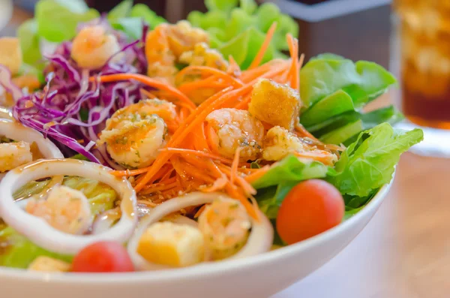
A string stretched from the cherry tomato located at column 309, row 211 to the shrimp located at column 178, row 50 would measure 16.2 centimeters.
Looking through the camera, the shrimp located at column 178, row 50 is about 40.7 centimeters away.
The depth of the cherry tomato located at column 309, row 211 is 27.6 centimeters.
